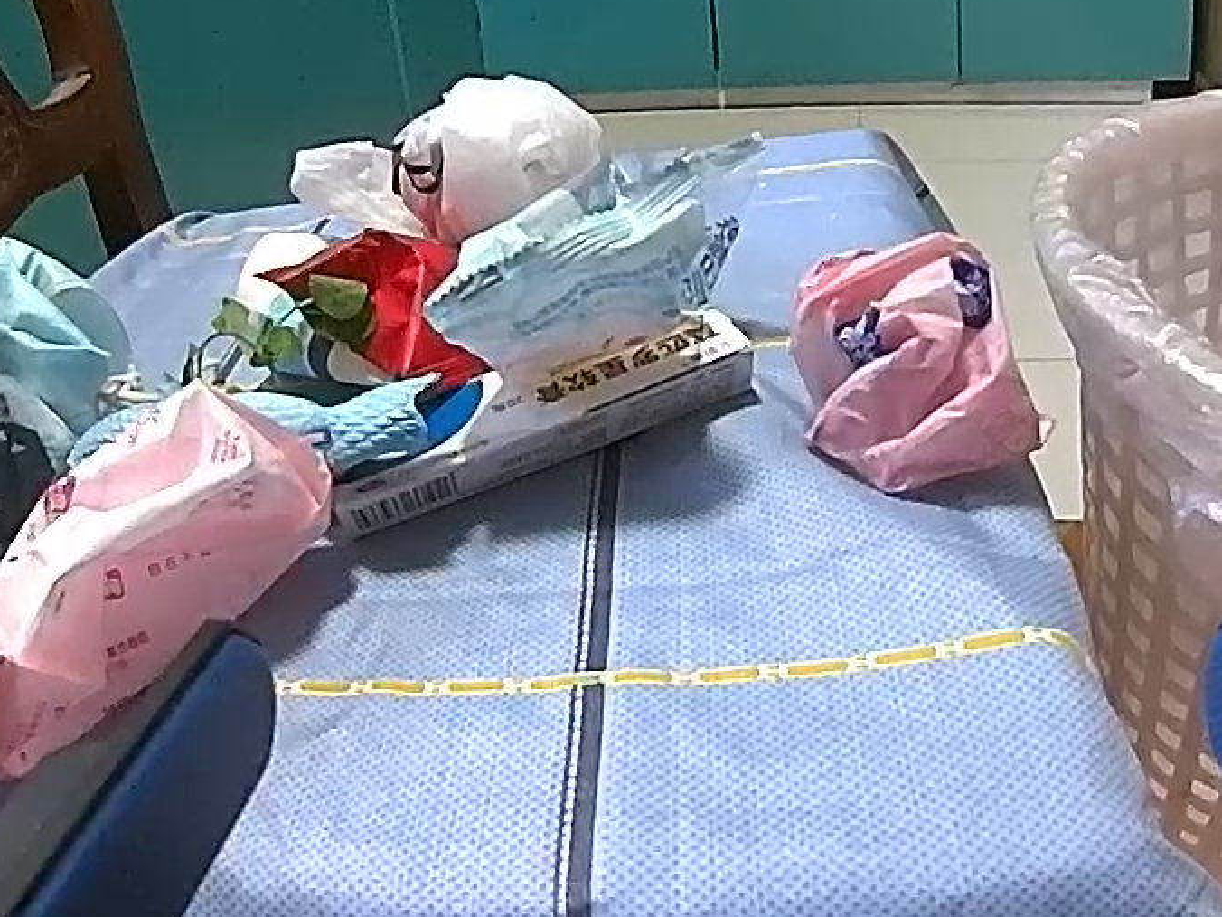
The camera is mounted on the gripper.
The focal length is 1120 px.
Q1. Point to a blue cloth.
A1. (761, 818)

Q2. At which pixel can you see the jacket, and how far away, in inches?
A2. Not in the image.

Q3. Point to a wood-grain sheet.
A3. Not in this picture.

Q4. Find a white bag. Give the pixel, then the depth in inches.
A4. (490, 149), 14.2 in

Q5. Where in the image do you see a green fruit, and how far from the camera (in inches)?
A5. Not found.

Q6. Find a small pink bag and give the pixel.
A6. (915, 366)

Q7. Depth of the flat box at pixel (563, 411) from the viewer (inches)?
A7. Roughly 12.8 in.

